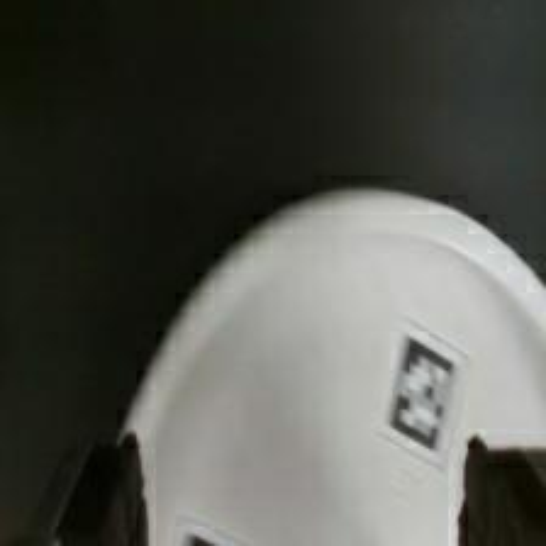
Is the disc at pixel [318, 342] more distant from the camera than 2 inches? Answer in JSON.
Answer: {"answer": true}
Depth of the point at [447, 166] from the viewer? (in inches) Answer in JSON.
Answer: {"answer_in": 5.6}
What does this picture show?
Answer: A white, round, plate-like object with black-and-white square markers on it sits against a dark background, with dark gripper fingers at the lower edges.
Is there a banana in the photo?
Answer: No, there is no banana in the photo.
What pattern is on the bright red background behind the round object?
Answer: The background isn't bright red; it is plain and very dark, almost black.
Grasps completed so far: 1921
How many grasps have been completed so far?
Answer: So far, 1921 grasps have been completed.
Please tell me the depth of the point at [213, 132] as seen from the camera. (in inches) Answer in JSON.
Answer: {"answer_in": 5.2}
